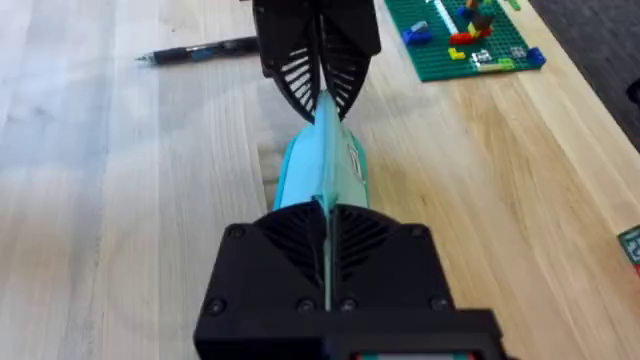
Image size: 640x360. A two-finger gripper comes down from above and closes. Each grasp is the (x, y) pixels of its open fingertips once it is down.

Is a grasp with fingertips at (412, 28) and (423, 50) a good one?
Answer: Yes

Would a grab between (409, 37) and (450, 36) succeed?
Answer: No

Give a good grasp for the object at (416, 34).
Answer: [[407, 25], [425, 54]]

